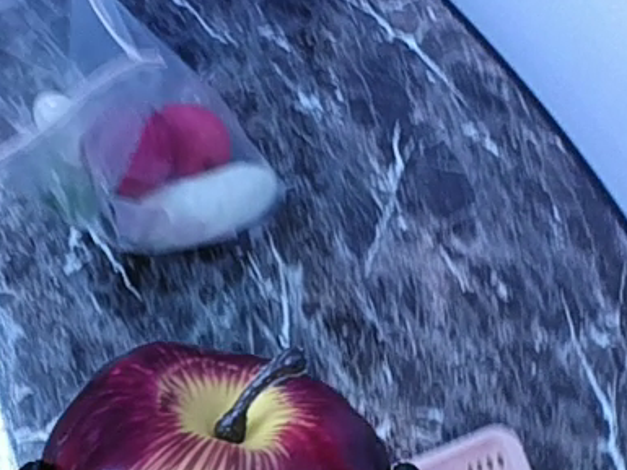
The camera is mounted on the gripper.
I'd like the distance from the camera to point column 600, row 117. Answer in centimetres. About 54.7 centimetres.
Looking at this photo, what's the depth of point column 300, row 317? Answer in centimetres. About 44.6 centimetres.
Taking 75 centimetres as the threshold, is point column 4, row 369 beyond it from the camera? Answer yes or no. No.
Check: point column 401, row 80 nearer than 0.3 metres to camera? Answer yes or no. No.
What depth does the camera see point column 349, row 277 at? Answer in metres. About 0.468 metres.
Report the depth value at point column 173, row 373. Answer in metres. About 0.094 metres.
